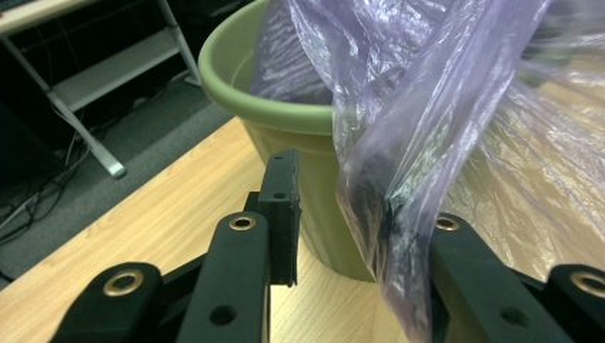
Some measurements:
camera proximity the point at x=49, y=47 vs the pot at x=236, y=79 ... The pot at x=236, y=79
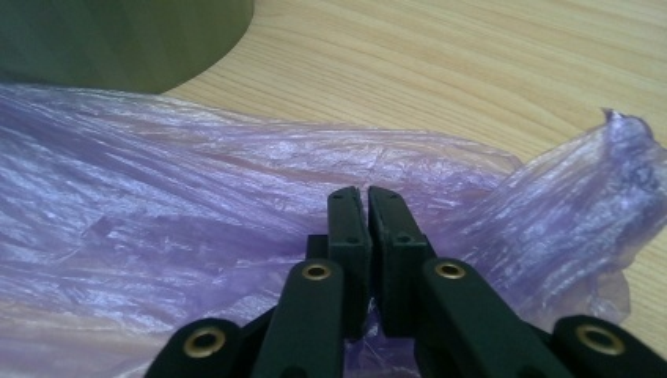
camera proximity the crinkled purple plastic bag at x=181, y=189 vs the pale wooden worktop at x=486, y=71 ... The crinkled purple plastic bag
